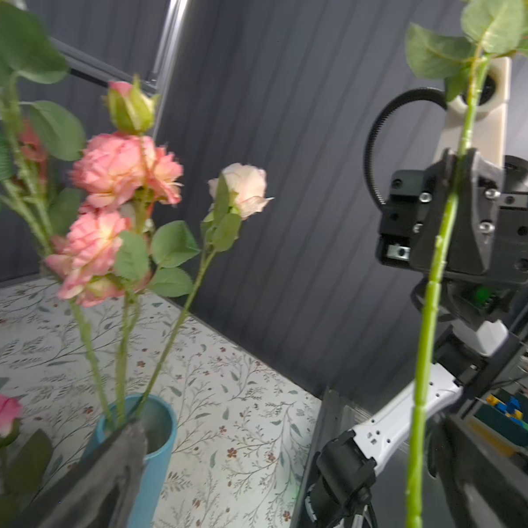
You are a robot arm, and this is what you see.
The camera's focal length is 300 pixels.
### If the blue vase at pixel (156, 419) and the green flower stem at pixel (479, 67) were towed in a line straight toward the camera, would the green flower stem at pixel (479, 67) be in front?
yes

### Rotate this image 180 degrees: would the green flower stem at pixel (479, 67) then appear higher than the blue vase at pixel (156, 419)?
no

### If the camera image were accidentally flipped horizontally twice, which side of the gripper would the blue vase at pixel (156, 419) be on, left or right?
left

### If you cut the photo vertically between the blue vase at pixel (156, 419) and the green flower stem at pixel (479, 67), would the green flower stem at pixel (479, 67) be on the left-hand piece?
no

### Does the green flower stem at pixel (479, 67) fail to be farther from the camera than the blue vase at pixel (156, 419)?
yes

### If the gripper slid straight sideways into the green flower stem at pixel (479, 67), which side of the green flower stem at pixel (479, 67), as the camera sees it, would not take the hit, left or right?
right

